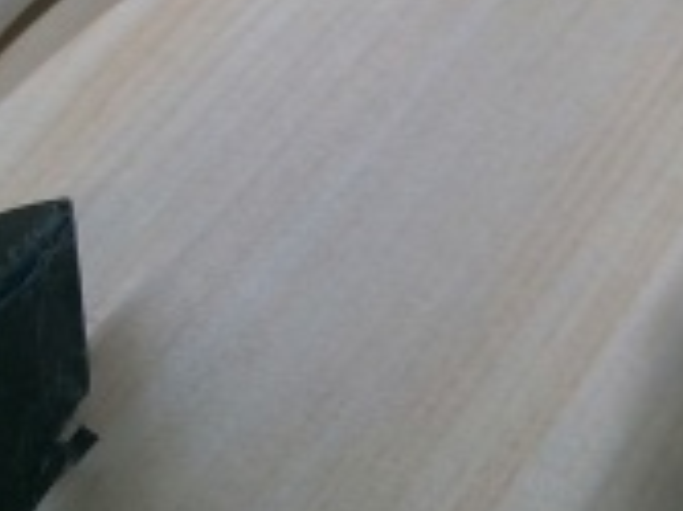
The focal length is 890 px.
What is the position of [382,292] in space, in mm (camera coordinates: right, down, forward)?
(5, 4, 111)

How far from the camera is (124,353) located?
10.8cm

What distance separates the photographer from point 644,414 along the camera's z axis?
104mm

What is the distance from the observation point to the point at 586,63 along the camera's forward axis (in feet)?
0.41

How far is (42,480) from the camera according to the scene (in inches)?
3.43

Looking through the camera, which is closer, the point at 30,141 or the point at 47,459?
the point at 47,459

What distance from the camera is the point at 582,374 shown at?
106mm

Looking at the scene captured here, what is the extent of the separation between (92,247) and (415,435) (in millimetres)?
47

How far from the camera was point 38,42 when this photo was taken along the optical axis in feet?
0.41

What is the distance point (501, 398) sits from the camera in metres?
0.10

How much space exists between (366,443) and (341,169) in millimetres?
36

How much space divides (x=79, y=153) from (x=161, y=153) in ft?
0.04

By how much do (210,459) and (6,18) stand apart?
0.07 m

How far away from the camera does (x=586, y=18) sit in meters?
0.13

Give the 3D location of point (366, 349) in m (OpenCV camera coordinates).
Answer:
(0.003, 0.011, 0.108)

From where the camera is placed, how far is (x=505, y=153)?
0.388 feet

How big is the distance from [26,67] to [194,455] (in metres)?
0.06

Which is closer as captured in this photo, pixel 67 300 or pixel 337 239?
pixel 67 300

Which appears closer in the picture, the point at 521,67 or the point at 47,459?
the point at 47,459

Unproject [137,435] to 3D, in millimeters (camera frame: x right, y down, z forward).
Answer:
(-24, 21, 104)
